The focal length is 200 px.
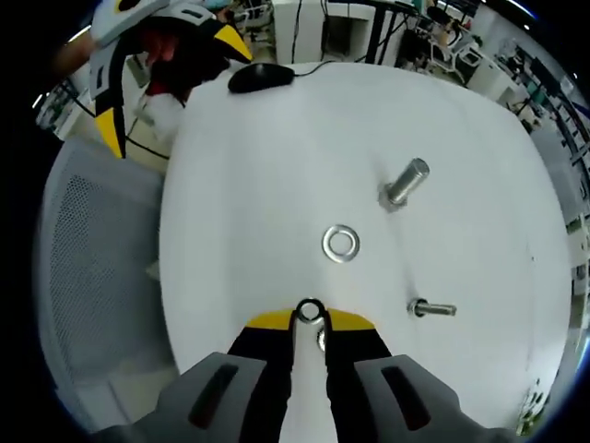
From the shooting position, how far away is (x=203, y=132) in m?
0.227

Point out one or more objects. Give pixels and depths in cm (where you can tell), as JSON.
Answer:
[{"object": "large washer", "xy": [341, 244], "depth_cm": 17.6}, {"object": "small washer", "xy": [311, 311]}]

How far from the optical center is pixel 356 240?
0.579ft

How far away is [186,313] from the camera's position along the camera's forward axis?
15.7 cm

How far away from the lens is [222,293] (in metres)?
0.164

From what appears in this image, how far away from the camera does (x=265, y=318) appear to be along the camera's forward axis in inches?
3.46

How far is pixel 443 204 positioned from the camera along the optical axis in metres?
0.188

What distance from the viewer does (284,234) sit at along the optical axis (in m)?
0.180

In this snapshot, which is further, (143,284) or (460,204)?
(460,204)

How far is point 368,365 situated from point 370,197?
16.5 cm

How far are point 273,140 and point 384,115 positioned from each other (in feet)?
0.541

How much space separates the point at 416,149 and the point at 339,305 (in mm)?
214

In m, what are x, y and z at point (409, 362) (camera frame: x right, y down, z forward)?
(0.038, 0.048, 0.049)

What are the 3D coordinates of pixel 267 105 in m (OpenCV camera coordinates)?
(-0.047, -0.171, 0.238)

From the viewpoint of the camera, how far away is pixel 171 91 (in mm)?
589

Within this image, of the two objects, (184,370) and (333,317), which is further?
(184,370)

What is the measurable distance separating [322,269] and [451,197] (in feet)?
0.612

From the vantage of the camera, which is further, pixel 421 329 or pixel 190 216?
pixel 190 216
